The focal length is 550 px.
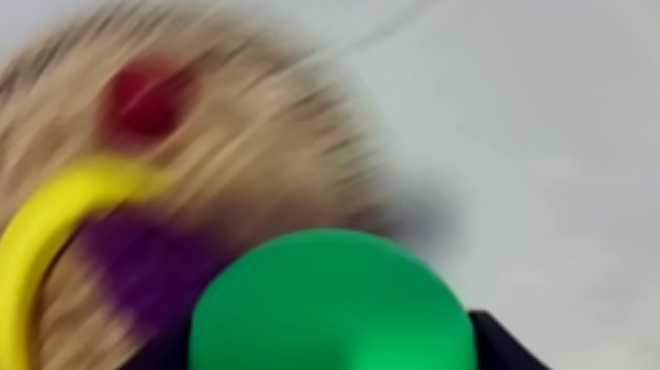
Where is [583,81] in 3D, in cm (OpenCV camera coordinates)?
(18.2, -7.7, 36.3)

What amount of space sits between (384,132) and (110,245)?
17.4 centimetres

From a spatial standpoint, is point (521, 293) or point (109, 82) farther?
point (521, 293)

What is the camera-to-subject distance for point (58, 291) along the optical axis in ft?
0.952

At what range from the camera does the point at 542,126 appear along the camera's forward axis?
35.0cm

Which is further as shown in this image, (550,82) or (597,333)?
(550,82)

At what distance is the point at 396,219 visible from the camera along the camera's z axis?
32.4cm

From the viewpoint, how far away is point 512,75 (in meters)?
0.356

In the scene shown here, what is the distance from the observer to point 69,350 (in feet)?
0.927

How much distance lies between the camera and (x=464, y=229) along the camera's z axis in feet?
1.076

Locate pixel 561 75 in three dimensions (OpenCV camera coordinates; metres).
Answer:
(0.164, -0.079, 0.361)

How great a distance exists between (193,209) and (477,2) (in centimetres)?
23.9

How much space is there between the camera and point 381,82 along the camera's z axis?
344 mm

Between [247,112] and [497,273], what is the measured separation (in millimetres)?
181

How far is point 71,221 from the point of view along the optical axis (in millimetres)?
279

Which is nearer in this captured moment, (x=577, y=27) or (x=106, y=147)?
(x=106, y=147)

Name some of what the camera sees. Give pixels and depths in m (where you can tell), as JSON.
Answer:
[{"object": "pear", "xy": [333, 352]}, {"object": "basket", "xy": [265, 136], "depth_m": 0.323}]

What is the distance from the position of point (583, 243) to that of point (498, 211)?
0.215 ft
